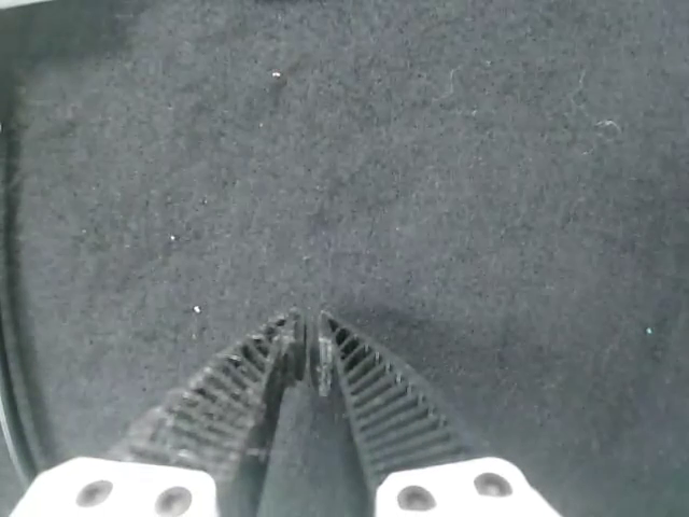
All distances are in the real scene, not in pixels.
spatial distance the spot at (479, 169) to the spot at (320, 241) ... 5.1 centimeters
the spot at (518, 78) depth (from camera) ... 14.5 centimeters
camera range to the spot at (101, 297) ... 13.9 centimeters
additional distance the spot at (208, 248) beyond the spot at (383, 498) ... 6.6 centimeters
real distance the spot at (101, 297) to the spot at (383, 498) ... 10.1 centimeters
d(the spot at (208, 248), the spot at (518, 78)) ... 10.4 centimeters
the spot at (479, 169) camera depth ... 14.3 centimeters
